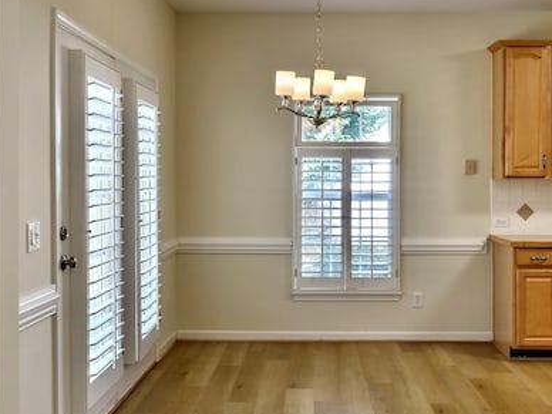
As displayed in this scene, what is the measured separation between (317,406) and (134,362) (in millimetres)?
1148

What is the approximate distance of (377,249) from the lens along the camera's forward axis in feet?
17.5

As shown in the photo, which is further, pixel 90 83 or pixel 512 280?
pixel 512 280

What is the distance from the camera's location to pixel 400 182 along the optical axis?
210 inches

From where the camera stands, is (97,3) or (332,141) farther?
(332,141)

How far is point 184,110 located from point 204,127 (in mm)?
227

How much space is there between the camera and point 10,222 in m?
2.21

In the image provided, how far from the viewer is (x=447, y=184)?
17.5 ft

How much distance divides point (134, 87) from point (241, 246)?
2.06 metres

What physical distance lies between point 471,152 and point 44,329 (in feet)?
12.4

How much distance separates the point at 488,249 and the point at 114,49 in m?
3.49

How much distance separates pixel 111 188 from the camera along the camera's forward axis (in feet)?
11.3

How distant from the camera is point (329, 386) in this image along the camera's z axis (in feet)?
14.0

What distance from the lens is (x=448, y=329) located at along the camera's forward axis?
5.41 metres

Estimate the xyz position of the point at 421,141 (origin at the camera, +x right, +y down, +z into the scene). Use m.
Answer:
(1.25, -0.56, 5.33)

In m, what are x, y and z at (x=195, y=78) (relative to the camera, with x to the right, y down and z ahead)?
(-0.69, -1.11, 5.42)

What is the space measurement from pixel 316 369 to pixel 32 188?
2.67 meters

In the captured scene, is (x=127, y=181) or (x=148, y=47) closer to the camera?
(x=127, y=181)

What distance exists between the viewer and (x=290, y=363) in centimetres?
480

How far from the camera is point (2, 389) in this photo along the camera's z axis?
218 centimetres

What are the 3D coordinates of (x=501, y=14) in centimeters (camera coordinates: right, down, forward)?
(193, -165, 524)

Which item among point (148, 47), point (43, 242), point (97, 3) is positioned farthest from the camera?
point (148, 47)

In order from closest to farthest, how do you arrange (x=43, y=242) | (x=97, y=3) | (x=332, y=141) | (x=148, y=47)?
(x=43, y=242) < (x=97, y=3) < (x=148, y=47) < (x=332, y=141)
